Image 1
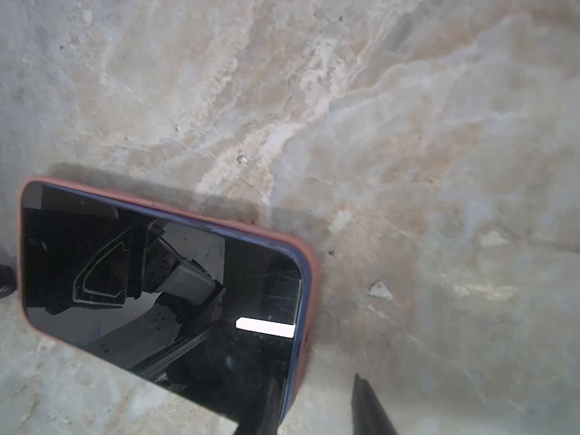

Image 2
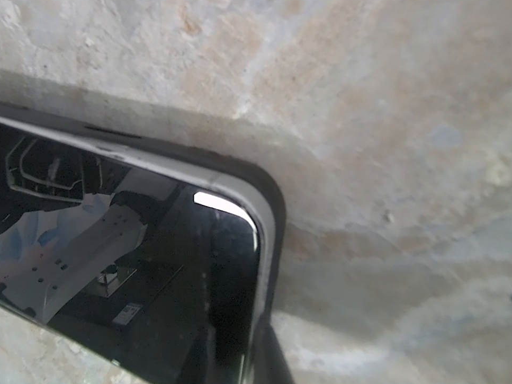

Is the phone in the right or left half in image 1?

left

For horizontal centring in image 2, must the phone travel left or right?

right

